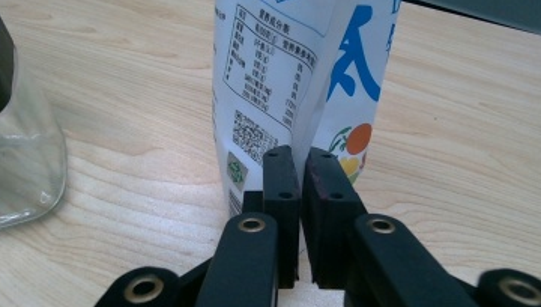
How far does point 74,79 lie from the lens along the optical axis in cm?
24.9

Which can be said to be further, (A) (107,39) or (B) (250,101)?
(A) (107,39)

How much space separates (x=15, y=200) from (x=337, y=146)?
171 mm

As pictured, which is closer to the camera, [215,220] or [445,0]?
[215,220]

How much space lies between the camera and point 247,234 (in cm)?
6.8

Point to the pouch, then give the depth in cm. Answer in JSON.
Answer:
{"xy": [305, 63], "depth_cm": 9.4}

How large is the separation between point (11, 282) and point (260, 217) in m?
0.145

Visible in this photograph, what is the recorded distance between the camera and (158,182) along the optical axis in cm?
19.1

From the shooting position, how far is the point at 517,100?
0.279 m

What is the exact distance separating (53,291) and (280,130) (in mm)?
128

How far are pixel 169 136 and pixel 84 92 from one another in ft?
0.262

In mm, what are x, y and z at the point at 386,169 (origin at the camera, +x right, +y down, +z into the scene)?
(76, 10, 213)

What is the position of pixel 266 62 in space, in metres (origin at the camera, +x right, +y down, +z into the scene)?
(-0.001, -0.029, 0.107)

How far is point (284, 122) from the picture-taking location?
0.364 ft

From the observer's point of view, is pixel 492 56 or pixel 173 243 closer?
pixel 173 243

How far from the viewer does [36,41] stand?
0.278 metres

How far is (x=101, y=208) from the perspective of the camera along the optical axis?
17.6 cm

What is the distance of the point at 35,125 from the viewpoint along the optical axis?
210mm
